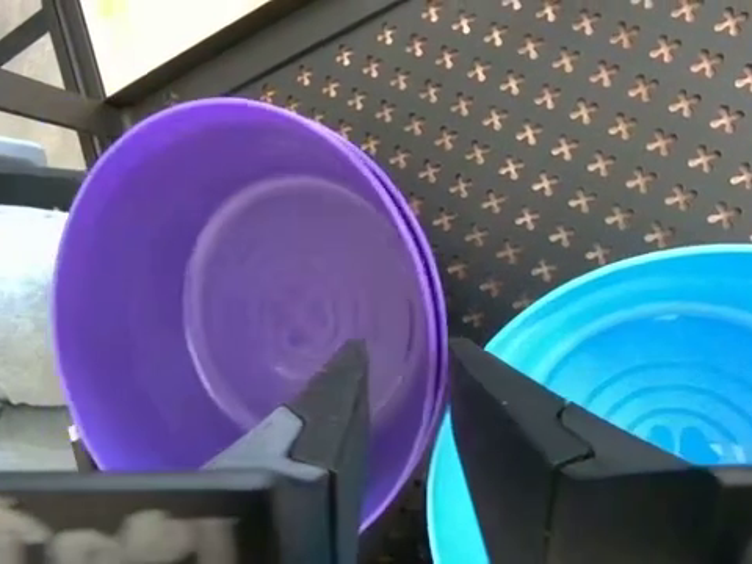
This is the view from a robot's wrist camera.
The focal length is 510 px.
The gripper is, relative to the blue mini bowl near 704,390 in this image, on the left.
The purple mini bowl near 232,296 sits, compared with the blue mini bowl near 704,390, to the left in the photo.
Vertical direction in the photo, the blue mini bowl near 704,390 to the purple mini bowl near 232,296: up.
